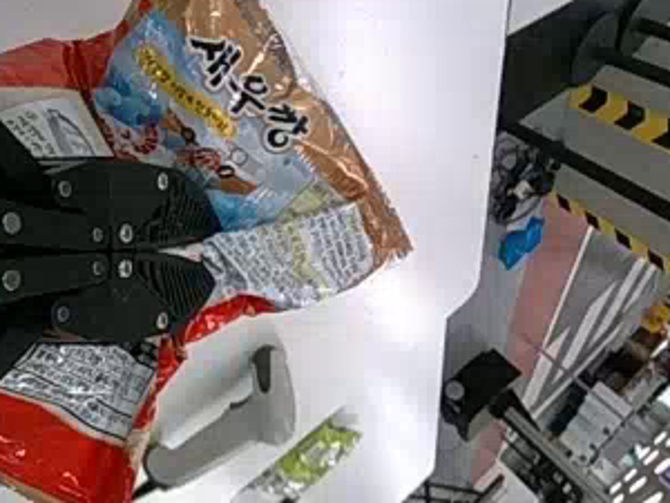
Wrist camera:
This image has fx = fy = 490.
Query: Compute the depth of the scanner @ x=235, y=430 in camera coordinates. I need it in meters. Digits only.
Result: 0.47
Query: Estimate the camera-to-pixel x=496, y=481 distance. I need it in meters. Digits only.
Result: 3.17
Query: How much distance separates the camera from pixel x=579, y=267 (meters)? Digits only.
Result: 4.22
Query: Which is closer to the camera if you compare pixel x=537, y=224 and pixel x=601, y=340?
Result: pixel x=537, y=224
